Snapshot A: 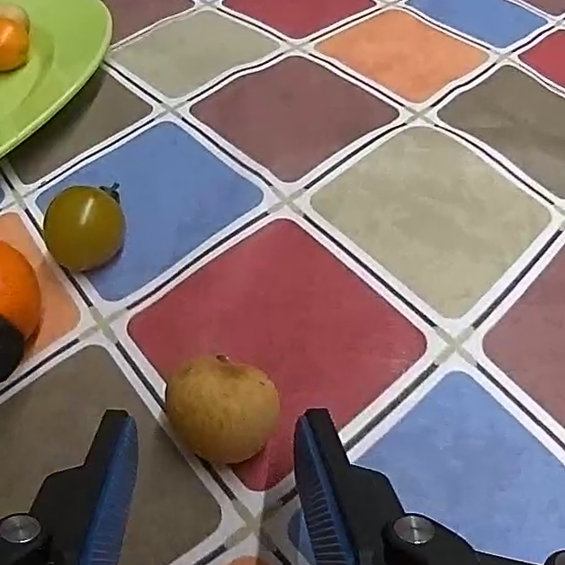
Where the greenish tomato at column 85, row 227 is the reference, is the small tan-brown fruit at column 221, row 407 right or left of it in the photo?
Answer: Right.
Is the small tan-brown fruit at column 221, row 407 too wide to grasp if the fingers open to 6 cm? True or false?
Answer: False.
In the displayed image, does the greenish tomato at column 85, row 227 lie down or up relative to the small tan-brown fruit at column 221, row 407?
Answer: Up.
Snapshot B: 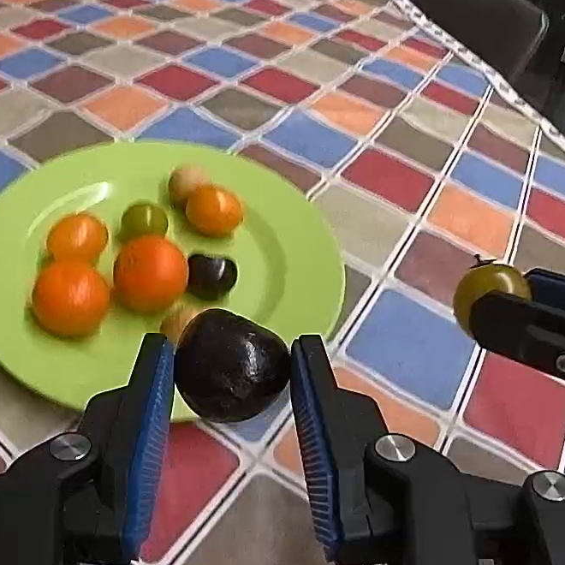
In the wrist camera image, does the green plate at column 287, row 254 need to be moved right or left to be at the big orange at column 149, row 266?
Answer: Left.
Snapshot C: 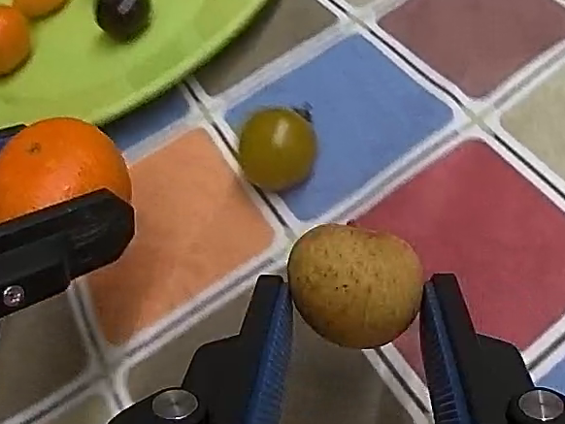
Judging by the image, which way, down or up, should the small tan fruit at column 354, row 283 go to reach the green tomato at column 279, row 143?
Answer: Up.
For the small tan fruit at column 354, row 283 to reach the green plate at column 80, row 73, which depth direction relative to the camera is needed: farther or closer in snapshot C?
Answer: Farther.
